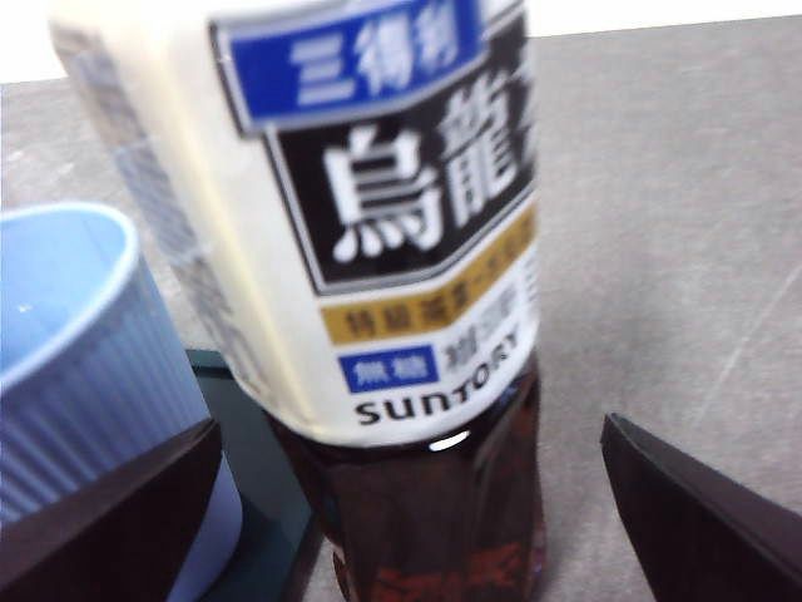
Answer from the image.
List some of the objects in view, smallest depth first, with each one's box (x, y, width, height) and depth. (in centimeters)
1. oolong tea bottle: [51, 0, 493, 602]; 6.6 cm
2. blue plastic cup: [0, 202, 242, 399]; 12.0 cm

